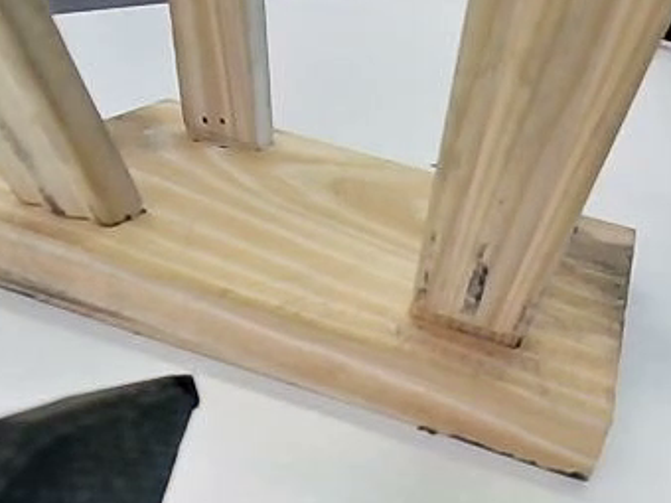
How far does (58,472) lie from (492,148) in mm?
124

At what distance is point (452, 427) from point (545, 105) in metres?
0.095

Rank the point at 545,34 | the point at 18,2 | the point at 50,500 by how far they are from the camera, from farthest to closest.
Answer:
the point at 18,2, the point at 545,34, the point at 50,500

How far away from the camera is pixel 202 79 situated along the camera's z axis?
284 mm

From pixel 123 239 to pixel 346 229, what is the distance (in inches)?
3.06

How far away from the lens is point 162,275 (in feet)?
0.665

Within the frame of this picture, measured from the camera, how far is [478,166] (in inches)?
6.31

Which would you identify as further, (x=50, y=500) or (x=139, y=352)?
(x=139, y=352)

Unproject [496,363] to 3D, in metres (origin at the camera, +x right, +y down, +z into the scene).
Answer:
(0.049, 0.034, 0.175)

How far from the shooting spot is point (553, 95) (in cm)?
14.5

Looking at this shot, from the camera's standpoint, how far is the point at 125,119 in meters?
0.310

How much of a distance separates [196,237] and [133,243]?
0.020 meters

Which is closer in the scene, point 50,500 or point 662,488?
point 50,500

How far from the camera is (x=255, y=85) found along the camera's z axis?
27.9 centimetres

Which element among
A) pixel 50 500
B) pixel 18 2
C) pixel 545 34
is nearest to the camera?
pixel 50 500

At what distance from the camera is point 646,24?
5.17 inches

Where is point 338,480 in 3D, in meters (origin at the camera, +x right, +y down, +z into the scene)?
(0.000, 0.064, 0.162)

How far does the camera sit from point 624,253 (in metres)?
0.245

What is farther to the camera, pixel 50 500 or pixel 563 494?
pixel 563 494

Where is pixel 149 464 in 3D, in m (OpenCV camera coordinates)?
(-0.026, 0.030, 0.086)

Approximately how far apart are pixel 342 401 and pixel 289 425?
0.020 metres

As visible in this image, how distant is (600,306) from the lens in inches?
8.20

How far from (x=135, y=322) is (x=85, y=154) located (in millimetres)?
54
